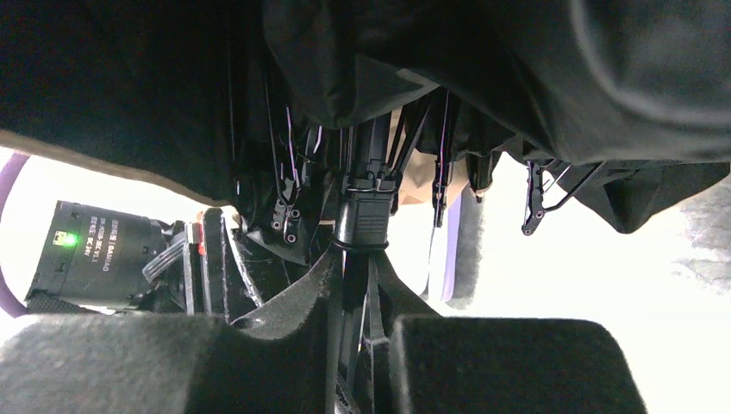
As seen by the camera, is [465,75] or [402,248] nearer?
[465,75]

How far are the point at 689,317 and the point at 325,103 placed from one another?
33.4cm

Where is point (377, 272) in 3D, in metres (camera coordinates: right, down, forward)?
(0.001, 0.019, 0.109)

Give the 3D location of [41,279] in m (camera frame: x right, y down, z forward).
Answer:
(-0.167, 0.037, 0.187)

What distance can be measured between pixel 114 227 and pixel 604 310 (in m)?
0.386

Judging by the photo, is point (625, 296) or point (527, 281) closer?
point (625, 296)

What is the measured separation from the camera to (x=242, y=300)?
0.549 ft

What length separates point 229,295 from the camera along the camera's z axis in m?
0.166

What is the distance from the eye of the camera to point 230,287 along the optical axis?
0.166 m

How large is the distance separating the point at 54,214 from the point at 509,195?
0.418m

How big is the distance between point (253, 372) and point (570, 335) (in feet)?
0.096

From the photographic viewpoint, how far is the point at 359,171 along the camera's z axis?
11.5 centimetres

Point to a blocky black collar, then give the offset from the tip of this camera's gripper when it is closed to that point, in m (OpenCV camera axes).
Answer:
(367,211), offset (0.004, -0.017, -0.028)

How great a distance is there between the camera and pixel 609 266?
337mm

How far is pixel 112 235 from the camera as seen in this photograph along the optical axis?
20.8cm

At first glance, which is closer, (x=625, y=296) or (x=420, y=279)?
(x=625, y=296)

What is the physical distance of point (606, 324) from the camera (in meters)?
0.331

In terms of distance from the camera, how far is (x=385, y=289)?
0.311ft
